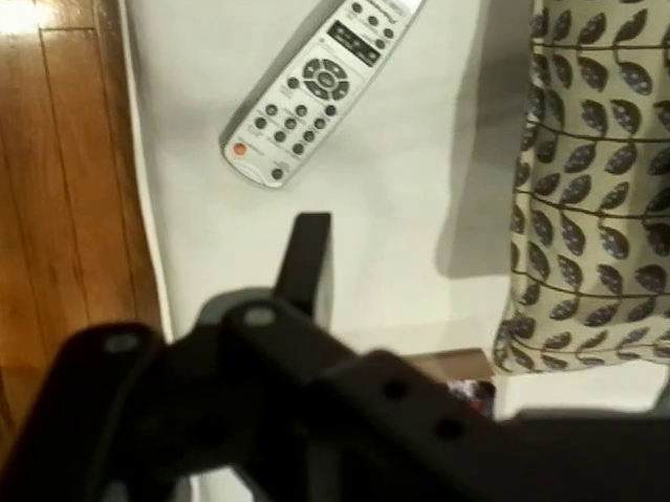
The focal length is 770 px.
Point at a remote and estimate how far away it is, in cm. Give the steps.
Pixel: (299, 107)
Edge pixels: (304, 43), (361, 94)
Size in the image = √((361 - 304)² + (94 - 43)²) = 76 px
True size ≈ 4.8 cm
Distance = focal length · true size / size in the image = 770 · 4.8 / 76 = 48.6 cm
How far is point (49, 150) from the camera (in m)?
0.99
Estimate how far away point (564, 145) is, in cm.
39.7
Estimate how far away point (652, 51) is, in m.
0.37
